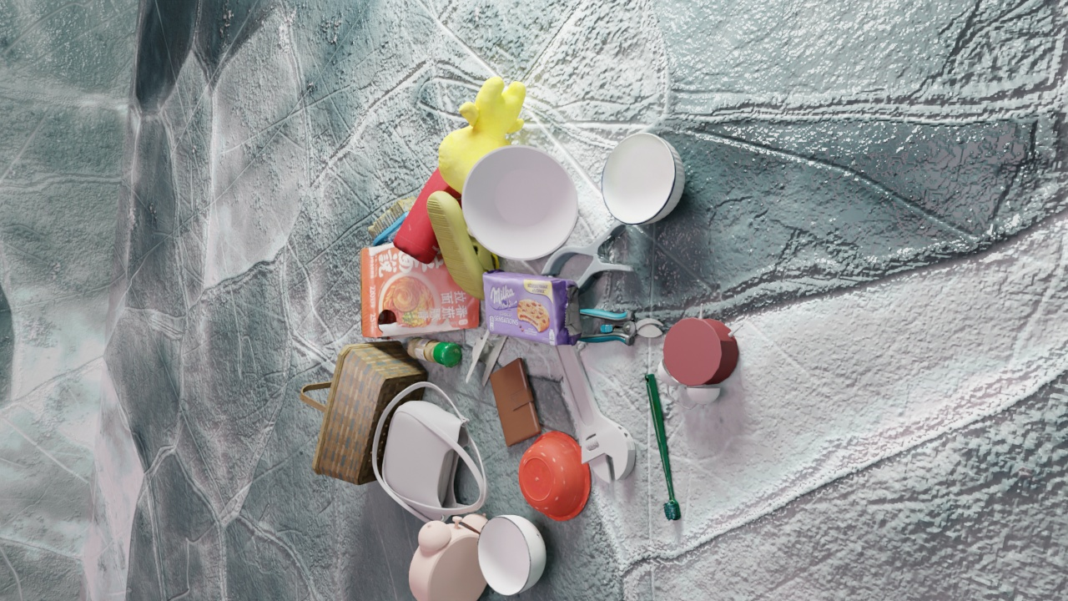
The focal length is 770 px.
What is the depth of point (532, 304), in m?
1.094
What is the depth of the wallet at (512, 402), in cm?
119.5
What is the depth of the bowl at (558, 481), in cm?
111.6
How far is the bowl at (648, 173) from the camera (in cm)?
99.7
